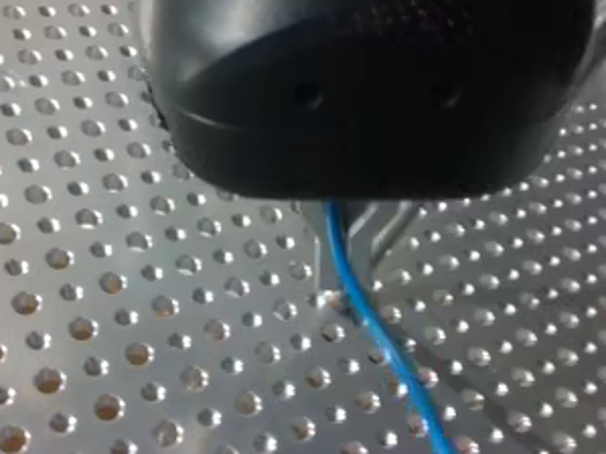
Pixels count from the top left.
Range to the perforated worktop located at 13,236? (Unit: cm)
21.7 centimeters, roughly.
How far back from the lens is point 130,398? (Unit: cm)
About 19.6 centimeters.
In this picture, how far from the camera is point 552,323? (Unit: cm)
27.3 centimeters or so.
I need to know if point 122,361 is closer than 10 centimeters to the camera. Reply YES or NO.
NO
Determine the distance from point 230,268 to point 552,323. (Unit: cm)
Somewhere around 14.6 centimeters.
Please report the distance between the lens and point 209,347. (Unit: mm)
Somewhere near 215 millimeters.
